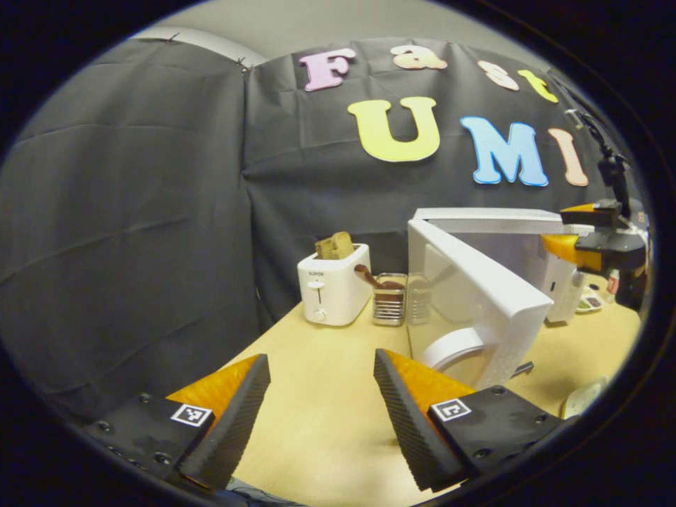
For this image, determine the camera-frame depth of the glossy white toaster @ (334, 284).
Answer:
49.3 cm.
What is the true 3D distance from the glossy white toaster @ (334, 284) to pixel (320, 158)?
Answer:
It comes to 58.7 cm.
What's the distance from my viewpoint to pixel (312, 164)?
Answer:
I'd say 81.2 cm.
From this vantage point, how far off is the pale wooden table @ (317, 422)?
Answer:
I'd estimate 24.1 cm.
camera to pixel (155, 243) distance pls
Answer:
I'd estimate 50.2 cm.
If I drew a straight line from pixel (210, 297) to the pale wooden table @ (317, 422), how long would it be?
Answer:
Around 62.4 cm, point to point.
